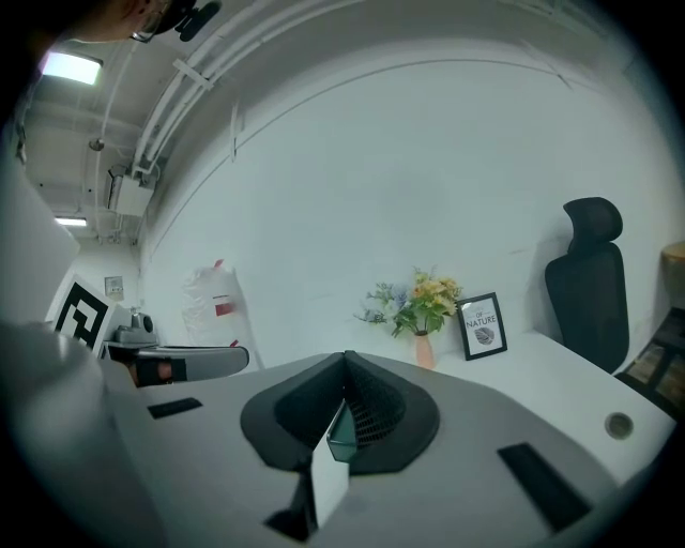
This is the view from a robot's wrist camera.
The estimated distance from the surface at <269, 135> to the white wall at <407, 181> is 882 millimetres.
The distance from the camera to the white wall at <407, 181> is 533 millimetres.
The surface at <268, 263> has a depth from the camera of 761 millimetres.
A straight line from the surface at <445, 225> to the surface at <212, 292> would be 1106 millimetres long.
